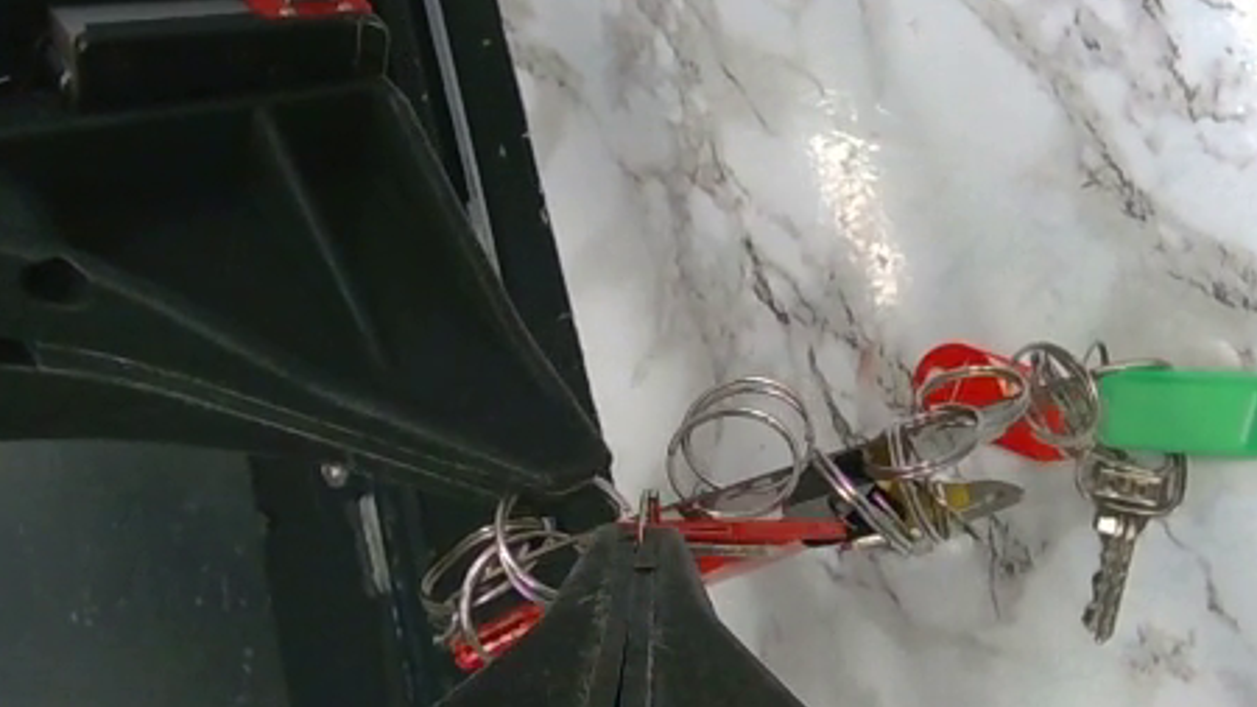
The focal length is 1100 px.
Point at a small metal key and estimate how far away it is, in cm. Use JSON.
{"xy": [1129, 490], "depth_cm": 26.6}
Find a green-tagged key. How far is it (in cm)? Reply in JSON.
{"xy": [1227, 414], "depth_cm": 24.0}
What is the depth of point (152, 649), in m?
0.458
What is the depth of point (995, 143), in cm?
29.5
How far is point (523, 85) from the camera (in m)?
0.380
